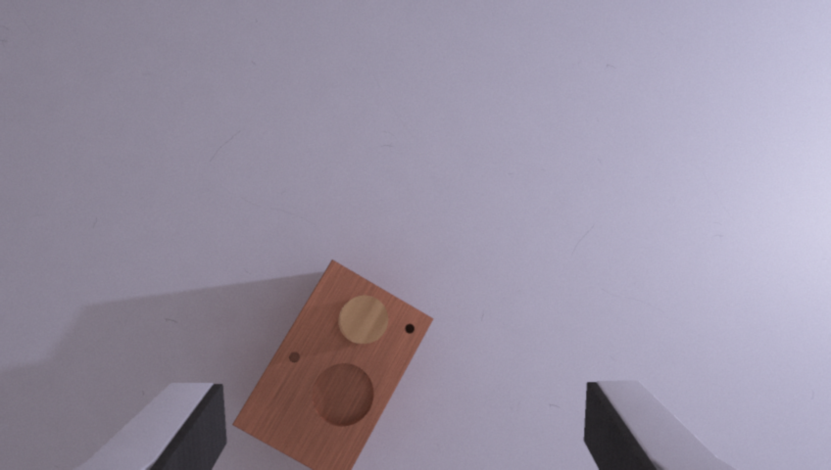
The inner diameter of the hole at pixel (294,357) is 0.005 metres.
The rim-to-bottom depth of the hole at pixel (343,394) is 0.009 metres.
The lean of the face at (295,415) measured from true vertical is 90 degrees.
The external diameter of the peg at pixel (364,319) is 0.020 metres.
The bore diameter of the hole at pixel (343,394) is 0.027 metres.
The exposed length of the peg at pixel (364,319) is 0.016 metres.
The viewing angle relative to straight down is 14 degrees.
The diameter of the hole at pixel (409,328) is 0.004 metres.
